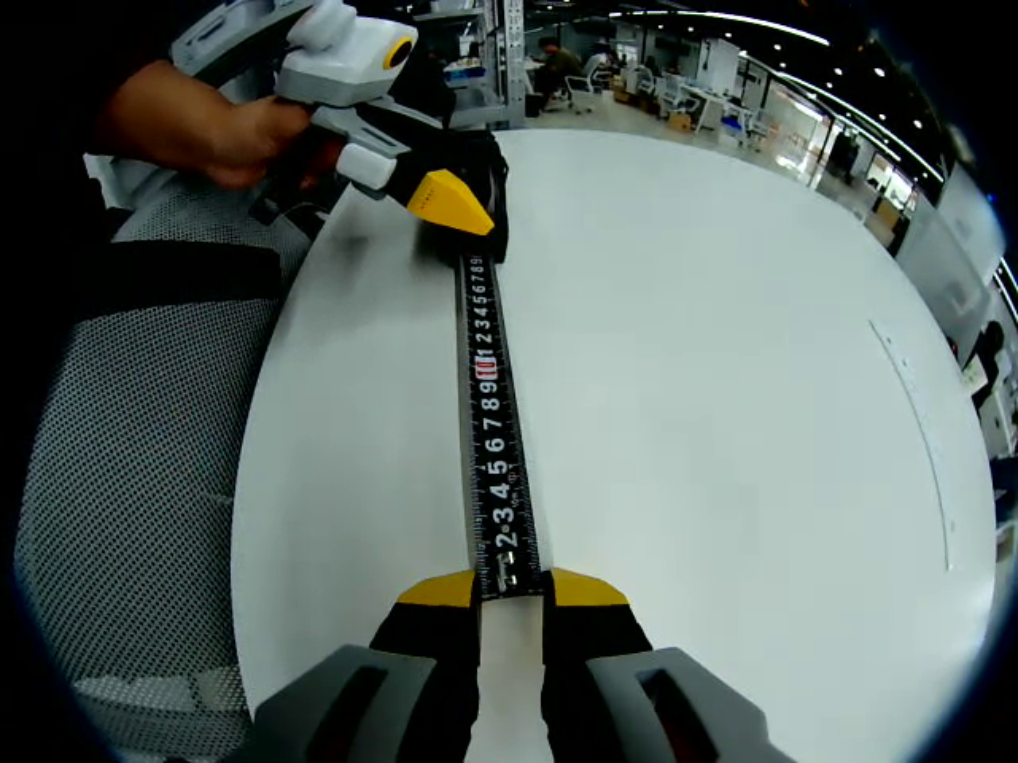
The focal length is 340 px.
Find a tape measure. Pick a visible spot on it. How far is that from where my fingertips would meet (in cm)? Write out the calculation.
Where the fingertips would meet: pixel (523, 556), depth ≈ 12.5 cm
Tape measure: pixel (506, 563), depth ≈ 10.8 cm
Ahead = object depth - fingertip depth = 10.8 - 12.5 = -1.7 cm
Right of the fingertips ≈ -0.6 cm
Down from the fingertips ≈ -0.6 cm
Distance = sqrt(ahead^2 + right^2 + down^2) = sqrt((-1.7)^2 + (-0.6)^2 + (-0.6)^2) = 1.9 cm
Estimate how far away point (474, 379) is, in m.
0.151
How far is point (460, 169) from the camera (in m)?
0.177
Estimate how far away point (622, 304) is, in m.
0.191
